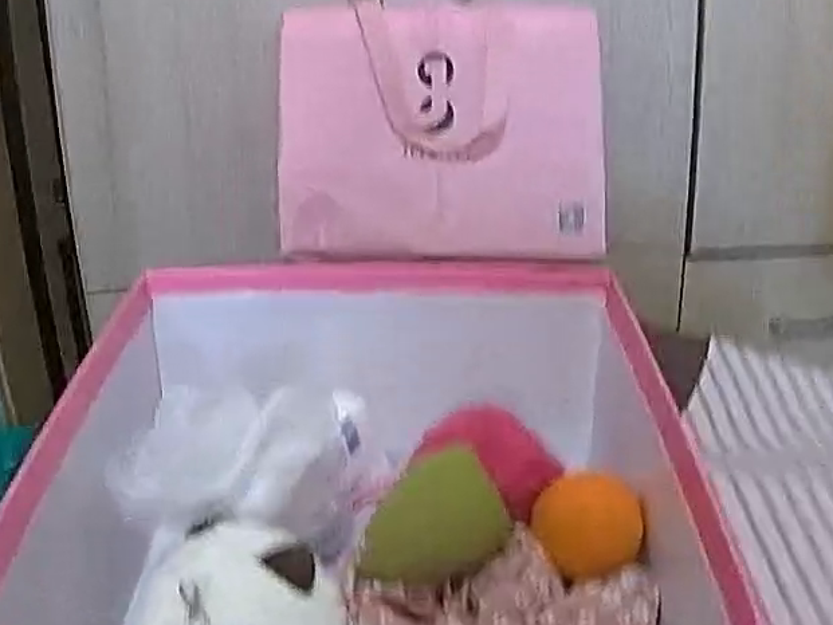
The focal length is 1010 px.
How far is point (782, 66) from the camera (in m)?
1.054
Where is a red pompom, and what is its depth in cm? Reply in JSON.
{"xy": [488, 444], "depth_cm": 36.7}
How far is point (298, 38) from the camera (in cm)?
91.8
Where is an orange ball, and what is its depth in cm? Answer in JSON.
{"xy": [589, 525], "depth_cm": 34.0}
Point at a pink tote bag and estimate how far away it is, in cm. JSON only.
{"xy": [441, 129], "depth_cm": 92.7}
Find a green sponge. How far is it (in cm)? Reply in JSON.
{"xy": [435, 518], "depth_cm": 33.1}
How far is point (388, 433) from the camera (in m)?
0.452
